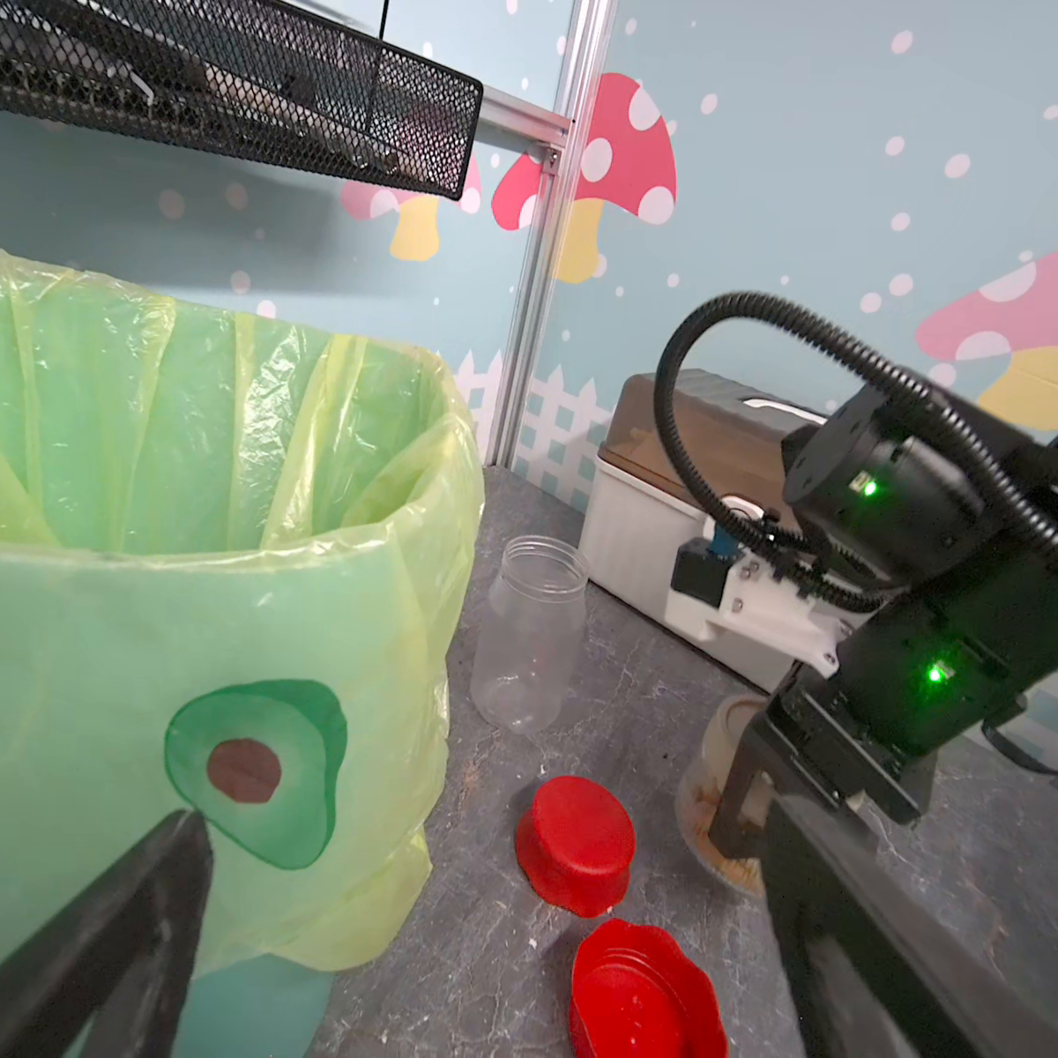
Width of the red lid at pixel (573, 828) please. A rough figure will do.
0.07m.
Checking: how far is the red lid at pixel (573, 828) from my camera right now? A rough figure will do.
0.35m.
